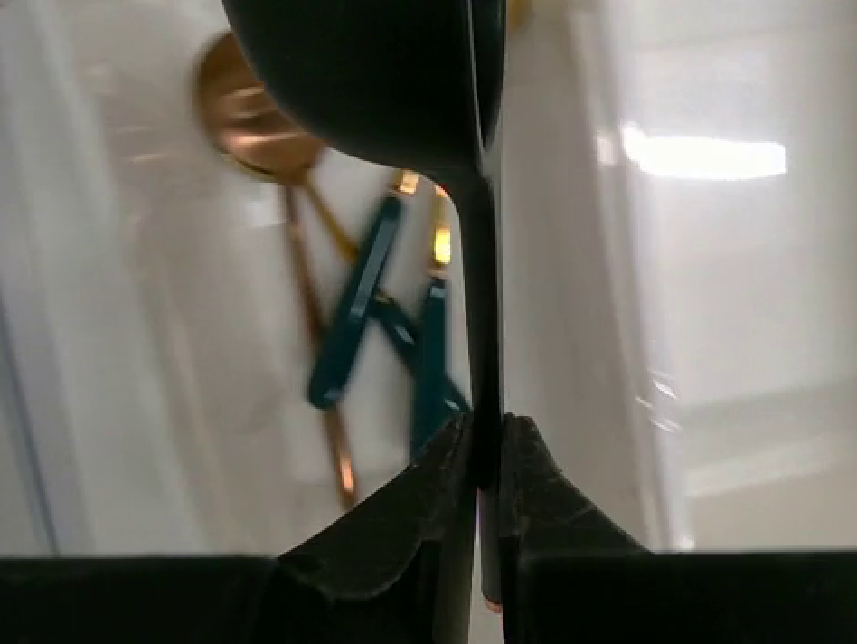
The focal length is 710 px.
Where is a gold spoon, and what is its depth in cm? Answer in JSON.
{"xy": [246, 125], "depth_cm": 24.5}
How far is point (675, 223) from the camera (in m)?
0.280
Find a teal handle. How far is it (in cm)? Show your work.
Position in the image: (348, 328)
Edge pixels: (319, 408), (391, 194)
Span in the image = √((391 - 319)² + (408 - 194)²) = 226 px
True span ≈ 8.8 cm
Depth = focal length · true span / span in the image = 710 · 8.8 / 226 = 27.6 cm
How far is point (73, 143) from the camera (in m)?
0.265
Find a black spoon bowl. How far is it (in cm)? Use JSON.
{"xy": [367, 11], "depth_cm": 8.0}
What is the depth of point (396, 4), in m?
0.079
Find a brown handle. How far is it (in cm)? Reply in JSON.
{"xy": [295, 228], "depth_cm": 27.2}
